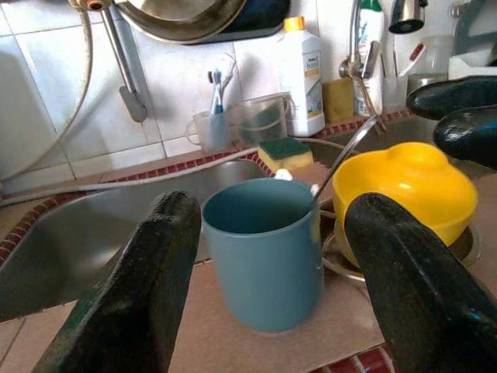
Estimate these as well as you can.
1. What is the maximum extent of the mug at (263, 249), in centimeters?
Approximately 11.7cm.
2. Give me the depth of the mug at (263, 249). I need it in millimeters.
Approximately 186mm.
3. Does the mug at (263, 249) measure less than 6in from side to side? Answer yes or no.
Yes.
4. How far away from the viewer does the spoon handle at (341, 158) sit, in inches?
Approximately 7.5in.
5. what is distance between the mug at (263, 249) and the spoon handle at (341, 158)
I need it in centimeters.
Approximately 7.2cm.
